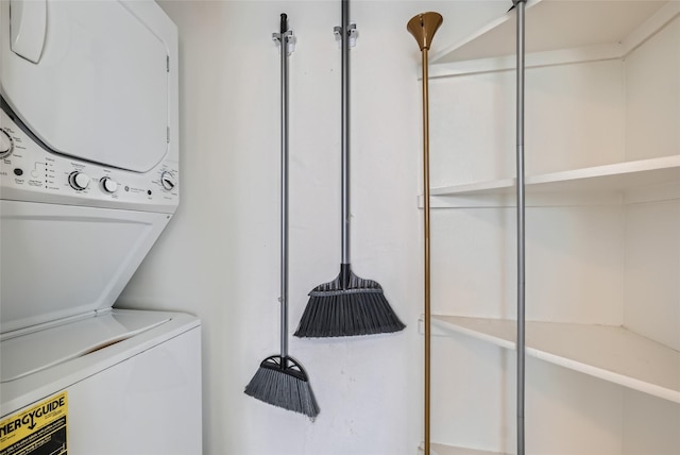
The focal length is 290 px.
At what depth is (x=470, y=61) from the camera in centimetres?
95

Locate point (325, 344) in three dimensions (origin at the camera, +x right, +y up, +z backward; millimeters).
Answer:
(-50, -413, -1026)

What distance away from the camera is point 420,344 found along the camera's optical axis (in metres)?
0.99

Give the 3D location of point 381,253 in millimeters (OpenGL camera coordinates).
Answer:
(145, -90, -1011)

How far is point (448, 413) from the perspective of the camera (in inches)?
38.8

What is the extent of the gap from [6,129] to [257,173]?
603 millimetres

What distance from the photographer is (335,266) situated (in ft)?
3.36

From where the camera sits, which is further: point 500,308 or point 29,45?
point 500,308

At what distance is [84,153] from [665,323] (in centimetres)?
148

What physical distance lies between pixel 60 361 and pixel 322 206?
2.49 ft

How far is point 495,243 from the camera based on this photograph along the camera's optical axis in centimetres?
95

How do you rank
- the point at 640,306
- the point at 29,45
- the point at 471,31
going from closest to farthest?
the point at 29,45, the point at 640,306, the point at 471,31

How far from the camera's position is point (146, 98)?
2.77 feet

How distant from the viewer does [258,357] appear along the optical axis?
1.06 meters

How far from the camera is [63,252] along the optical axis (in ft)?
2.39

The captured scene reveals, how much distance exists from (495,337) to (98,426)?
37.7 inches

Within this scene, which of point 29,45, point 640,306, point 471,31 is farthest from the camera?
point 471,31

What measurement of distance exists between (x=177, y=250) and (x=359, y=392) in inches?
33.2

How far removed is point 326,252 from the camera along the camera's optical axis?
103 cm

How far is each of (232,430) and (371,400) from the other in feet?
1.76

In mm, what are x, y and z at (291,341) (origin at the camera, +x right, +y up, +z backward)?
(-172, -406, -1037)

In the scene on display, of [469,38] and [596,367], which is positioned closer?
[596,367]

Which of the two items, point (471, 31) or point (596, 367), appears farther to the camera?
point (471, 31)
